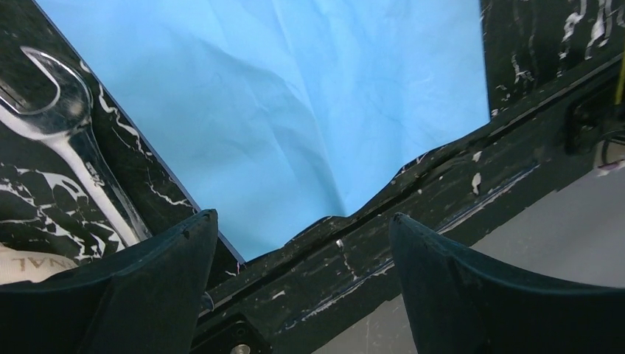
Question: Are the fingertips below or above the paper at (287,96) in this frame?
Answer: Below.

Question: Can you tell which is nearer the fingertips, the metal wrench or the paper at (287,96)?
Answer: The paper.

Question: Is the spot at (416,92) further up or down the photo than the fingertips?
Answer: Up.

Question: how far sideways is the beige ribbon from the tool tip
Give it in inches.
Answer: Left 6.5 inches.

